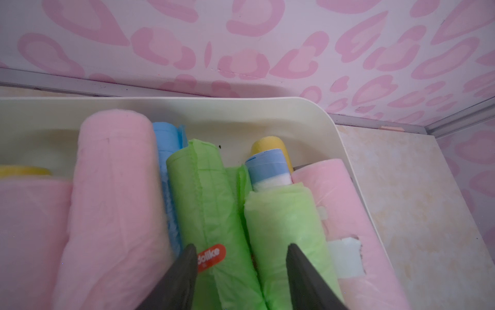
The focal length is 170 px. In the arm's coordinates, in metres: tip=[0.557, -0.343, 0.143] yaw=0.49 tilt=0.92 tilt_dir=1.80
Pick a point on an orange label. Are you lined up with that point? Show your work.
Orange label: pixel (212, 257)
Where the gripper would land, going straight down: (235, 250)
Gap right in the image ~ -0.014 m
Gap up in the image ~ -0.003 m
Image right, in the arm's axes = (cos(yaw), sin(yaw)) = (cos(0.49), sin(0.49)) = (0.882, 0.471)
Image up, in the arm's axes = (-sin(yaw), cos(yaw)) = (-0.471, 0.882)
Move = gap right * image right + gap up * image up = -0.014 * (0.882, 0.471) + (-0.003) * (-0.471, 0.882) = (-0.011, -0.009) m
Goal = tip + move = (0.557, -0.343) + (-0.011, -0.009) = (0.546, -0.352) m
Length of the move = sqrt((-0.011)**2 + (-0.009)**2) = 0.014 m
Lined up (within 0.02 m)? 0.014 < 0.02, so yes
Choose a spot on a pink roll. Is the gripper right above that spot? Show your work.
Pink roll: pixel (115, 187)
Where the gripper would land, going straight down: (235, 250)
Gap right in the image ~ -0.069 m
Gap up in the image ~ 0.031 m
Image right, in the arm's axes = (cos(yaw), sin(yaw)) = (cos(0.49), sin(0.49)) = (0.882, 0.471)
Image up, in the arm's axes = (-sin(yaw), cos(yaw)) = (-0.471, 0.882)
Move = gap right * image right + gap up * image up = -0.069 * (0.882, 0.471) + 0.031 * (-0.471, 0.882) = (-0.075, -0.005) m
Goal = tip + move = (0.557, -0.343) + (-0.075, -0.005) = (0.482, -0.348) m
Length of the move = sqrt((-0.075)**2 + (-0.005)**2) = 0.075 m
Lined up (within 0.02 m)? 0.075 >= 0.02, so no
